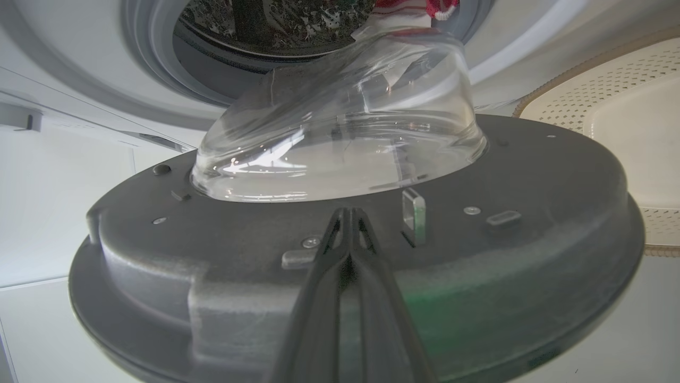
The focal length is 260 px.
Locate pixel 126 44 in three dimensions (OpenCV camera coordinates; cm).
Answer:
(-16.7, -12.9, 19.5)

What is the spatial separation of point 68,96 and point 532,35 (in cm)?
42.8

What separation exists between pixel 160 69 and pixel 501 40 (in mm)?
329

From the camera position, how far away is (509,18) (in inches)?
8.72

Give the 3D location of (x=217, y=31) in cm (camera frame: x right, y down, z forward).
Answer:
(-13.1, -19.0, 27.0)

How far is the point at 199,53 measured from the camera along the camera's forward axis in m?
0.25

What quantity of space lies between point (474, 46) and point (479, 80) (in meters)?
0.09

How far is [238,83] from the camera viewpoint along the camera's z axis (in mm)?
301

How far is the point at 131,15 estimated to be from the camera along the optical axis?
0.579ft

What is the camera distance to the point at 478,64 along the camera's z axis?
0.30 meters

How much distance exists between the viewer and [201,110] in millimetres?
305

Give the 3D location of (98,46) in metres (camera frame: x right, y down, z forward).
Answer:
(-0.182, -0.123, 0.186)

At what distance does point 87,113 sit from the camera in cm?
24.4

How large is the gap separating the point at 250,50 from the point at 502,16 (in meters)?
0.26

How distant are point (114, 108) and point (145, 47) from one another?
0.08m

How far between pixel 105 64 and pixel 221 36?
0.12 metres

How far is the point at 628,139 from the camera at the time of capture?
34.6cm

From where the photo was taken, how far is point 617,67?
0.26 metres
